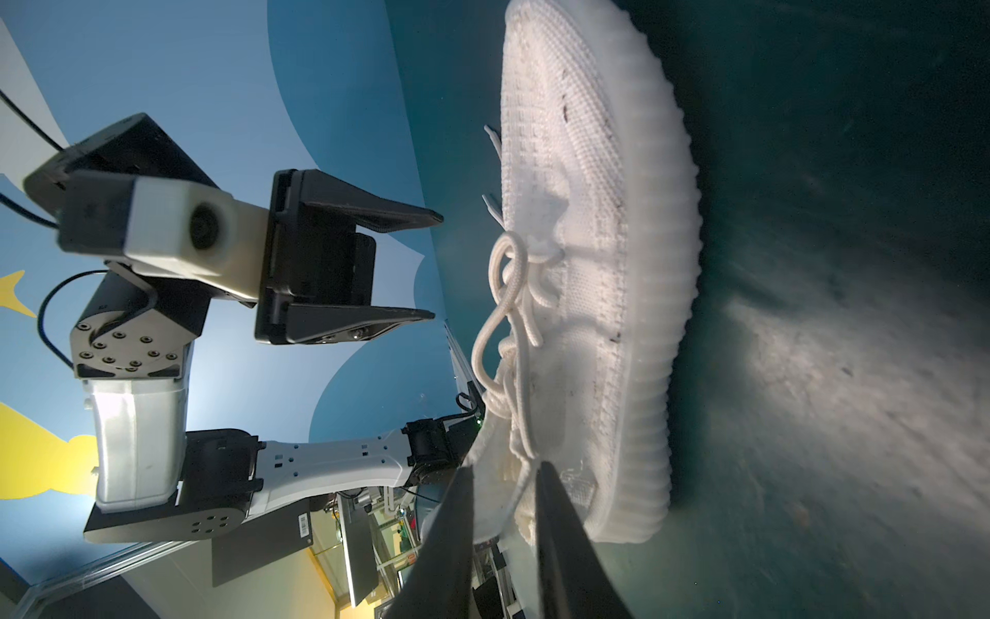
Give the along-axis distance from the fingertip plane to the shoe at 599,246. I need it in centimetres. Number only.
5
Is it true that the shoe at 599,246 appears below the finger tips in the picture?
no
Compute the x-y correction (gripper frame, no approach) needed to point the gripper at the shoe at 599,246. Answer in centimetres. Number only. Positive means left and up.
-4, 4
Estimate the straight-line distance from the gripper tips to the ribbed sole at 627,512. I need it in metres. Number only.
0.09
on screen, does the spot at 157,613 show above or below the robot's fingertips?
below
